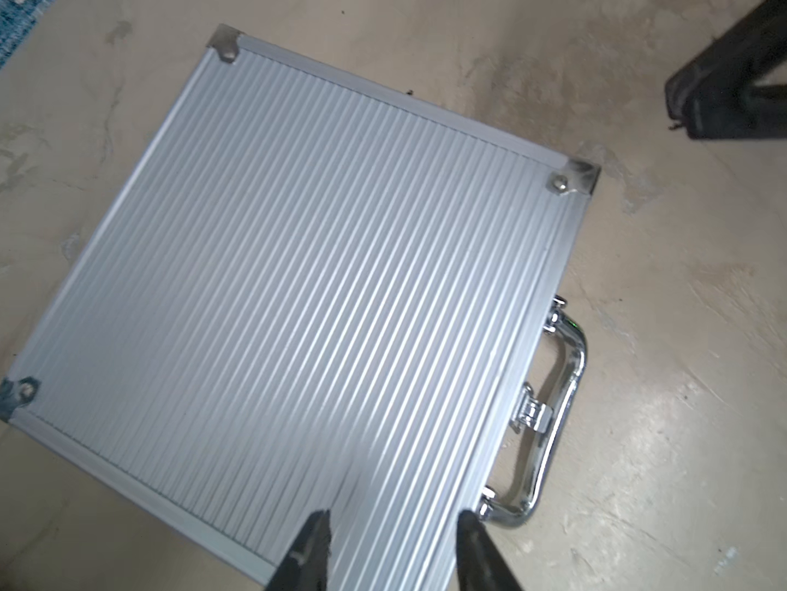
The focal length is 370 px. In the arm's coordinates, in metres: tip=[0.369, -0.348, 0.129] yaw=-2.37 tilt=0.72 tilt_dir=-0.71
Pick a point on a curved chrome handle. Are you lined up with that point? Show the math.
Curved chrome handle: at (569, 397)
Where the gripper would land if it went straight down: (406, 490)
Error right in the image ≈ 0.088 m
Error up in the image ≈ 0.034 m
Image right, in the arm's axes = (cos(yaw), sin(yaw)) = (cos(-2.37), sin(-2.37)) = (-0.717, -0.697)
Image up, in the arm's axes = (-sin(yaw), cos(yaw)) = (0.697, -0.717)
Move = error right × image right + error up × image up = 0.088 × (-0.717, -0.697) + 0.034 × (0.697, -0.717) = (-0.039, -0.086) m
Target = tip + move = (0.369, -0.348) + (-0.039, -0.086) = (0.330, -0.434) m
Length of the move = √((-0.039)² + (-0.086)²) = 0.094 m
Lined up (within 0.02 m)? 0.094 ≥ 0.02, so no
